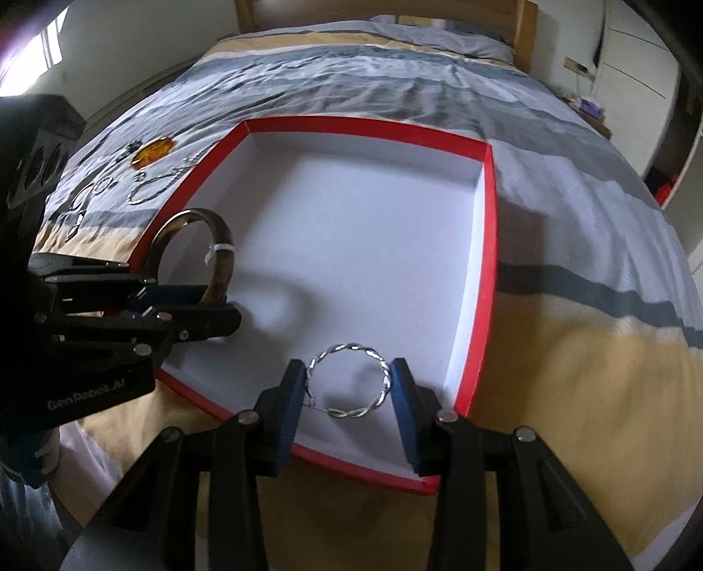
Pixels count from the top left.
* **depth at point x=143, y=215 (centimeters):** 20.0
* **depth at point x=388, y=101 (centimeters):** 28.5
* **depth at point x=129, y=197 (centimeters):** 22.7
